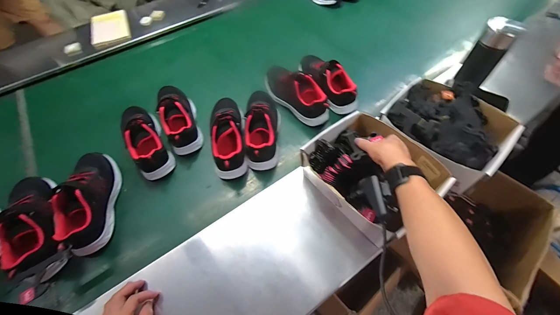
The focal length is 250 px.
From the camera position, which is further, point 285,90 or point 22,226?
point 285,90

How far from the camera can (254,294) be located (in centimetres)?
44.1

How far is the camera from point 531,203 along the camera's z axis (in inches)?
32.70

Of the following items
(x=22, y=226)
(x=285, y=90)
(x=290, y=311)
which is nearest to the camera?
(x=290, y=311)

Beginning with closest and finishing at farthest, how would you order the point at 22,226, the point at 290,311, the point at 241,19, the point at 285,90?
the point at 290,311 < the point at 22,226 < the point at 285,90 < the point at 241,19

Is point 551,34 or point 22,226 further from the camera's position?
point 551,34

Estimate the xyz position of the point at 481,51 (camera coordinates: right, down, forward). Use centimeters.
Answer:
(42.3, -22.2, 51.5)

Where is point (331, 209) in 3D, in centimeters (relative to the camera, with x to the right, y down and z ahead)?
(10.8, 10.9, 51.6)

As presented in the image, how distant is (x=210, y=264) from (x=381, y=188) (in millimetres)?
347

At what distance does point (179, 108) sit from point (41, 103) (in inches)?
19.47

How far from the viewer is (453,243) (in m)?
0.250

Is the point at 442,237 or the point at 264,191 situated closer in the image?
the point at 442,237

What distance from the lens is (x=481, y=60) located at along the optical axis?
52.2 centimetres

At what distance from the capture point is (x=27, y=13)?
1.338m

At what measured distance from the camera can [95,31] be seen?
2.898 ft

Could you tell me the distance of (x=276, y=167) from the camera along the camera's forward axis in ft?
2.008

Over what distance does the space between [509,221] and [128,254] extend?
1176mm

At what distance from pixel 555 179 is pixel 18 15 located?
288.7cm

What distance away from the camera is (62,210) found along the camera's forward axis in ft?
1.653

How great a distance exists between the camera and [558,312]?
88.1 centimetres

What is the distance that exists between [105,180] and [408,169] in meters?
0.619

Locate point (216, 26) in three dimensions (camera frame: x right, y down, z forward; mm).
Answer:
(-262, -539, 1011)

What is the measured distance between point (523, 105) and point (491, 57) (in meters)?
0.719
